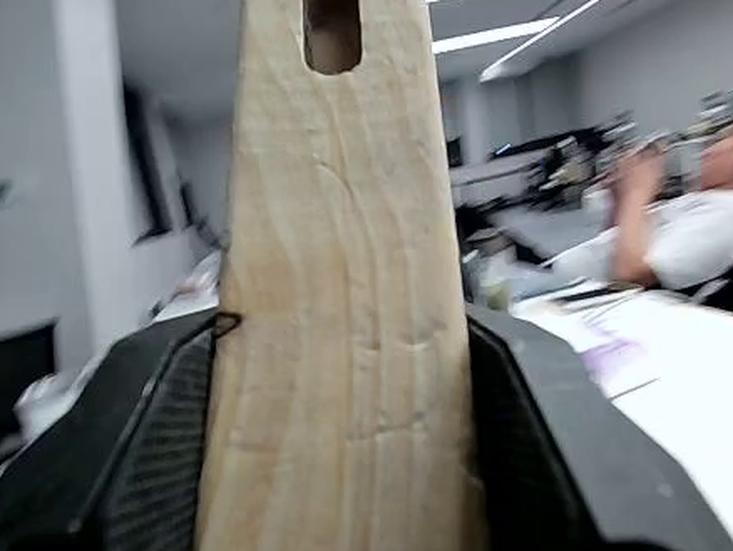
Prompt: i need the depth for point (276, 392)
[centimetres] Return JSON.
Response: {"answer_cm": 7.5}

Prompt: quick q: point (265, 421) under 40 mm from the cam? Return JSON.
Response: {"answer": false}

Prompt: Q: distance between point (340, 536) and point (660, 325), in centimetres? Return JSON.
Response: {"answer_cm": 90.4}

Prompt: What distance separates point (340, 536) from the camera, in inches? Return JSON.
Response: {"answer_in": 2.7}

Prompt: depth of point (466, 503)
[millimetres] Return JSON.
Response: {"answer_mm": 70}

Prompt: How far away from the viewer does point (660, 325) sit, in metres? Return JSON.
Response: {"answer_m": 0.839}

